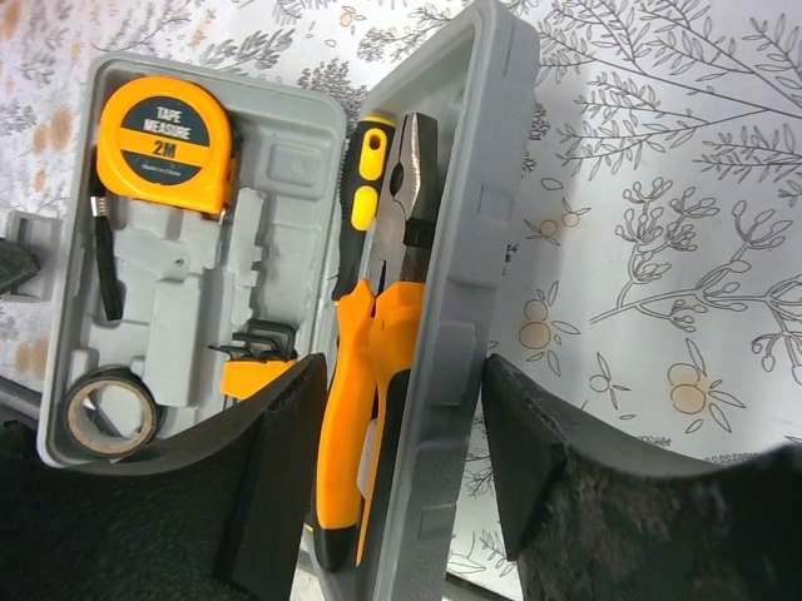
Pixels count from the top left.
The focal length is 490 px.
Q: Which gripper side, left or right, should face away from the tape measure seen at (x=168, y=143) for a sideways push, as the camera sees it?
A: right
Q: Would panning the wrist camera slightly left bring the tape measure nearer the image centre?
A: yes
